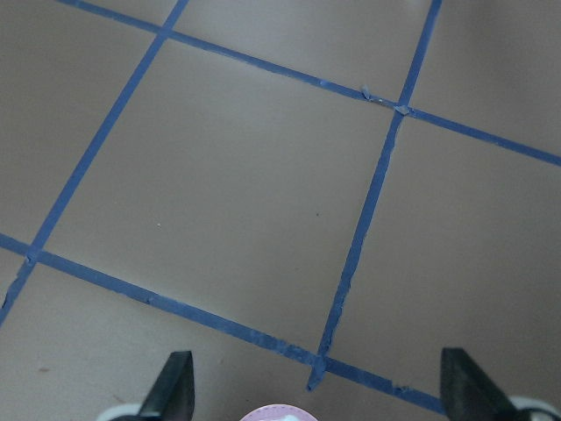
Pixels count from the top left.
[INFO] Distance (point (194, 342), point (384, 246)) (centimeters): 17
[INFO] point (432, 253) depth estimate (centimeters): 34
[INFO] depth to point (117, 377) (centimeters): 30
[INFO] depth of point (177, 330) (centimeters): 31
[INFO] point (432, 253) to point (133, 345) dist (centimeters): 25
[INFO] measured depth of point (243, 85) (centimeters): 39
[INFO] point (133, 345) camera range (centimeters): 31
